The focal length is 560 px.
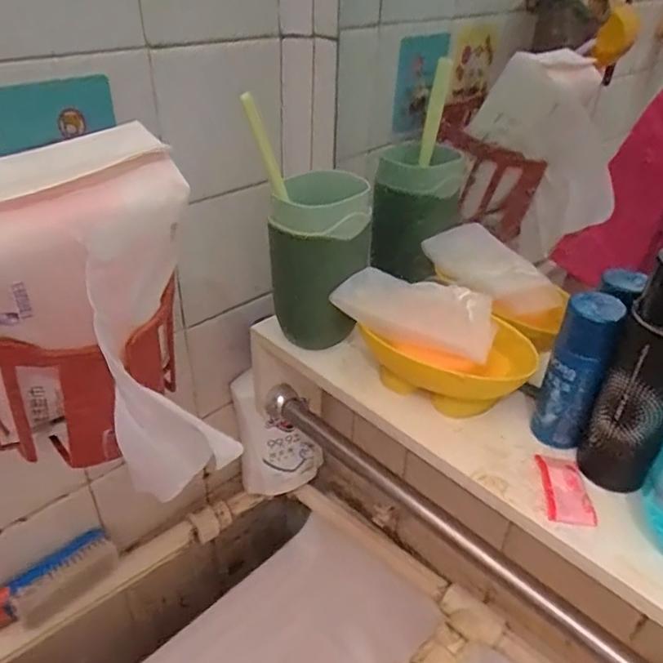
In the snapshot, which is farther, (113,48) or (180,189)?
(113,48)

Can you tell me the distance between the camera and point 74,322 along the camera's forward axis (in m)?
0.25

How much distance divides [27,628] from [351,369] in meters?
0.34

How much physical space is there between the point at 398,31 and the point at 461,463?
41.7 centimetres

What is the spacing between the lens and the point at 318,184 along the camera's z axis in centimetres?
40.9

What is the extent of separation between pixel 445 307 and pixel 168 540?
0.37 metres

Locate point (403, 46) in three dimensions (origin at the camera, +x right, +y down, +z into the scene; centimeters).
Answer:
(6.9, -27.2, 53.6)

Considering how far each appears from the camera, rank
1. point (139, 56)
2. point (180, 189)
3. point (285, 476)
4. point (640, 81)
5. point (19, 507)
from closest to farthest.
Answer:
point (180, 189) → point (139, 56) → point (19, 507) → point (285, 476) → point (640, 81)

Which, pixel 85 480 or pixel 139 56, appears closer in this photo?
pixel 139 56

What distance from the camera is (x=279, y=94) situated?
45.1 cm

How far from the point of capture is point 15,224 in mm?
215

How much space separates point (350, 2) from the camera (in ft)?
1.51

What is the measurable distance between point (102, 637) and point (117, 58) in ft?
1.88

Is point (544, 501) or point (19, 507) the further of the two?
point (19, 507)

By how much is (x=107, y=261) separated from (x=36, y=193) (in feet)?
0.13

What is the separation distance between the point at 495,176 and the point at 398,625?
0.48 m

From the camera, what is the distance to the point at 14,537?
0.45m

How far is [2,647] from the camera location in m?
0.45

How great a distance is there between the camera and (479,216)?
58.0 cm

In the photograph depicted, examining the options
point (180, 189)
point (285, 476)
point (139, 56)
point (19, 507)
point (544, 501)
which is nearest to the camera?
point (180, 189)

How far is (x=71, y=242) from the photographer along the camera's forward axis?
0.23 meters

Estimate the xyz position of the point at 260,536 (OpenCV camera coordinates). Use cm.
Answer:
(-9.4, 27.0, 74.1)

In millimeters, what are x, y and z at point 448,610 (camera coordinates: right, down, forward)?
(103, 246, 496)
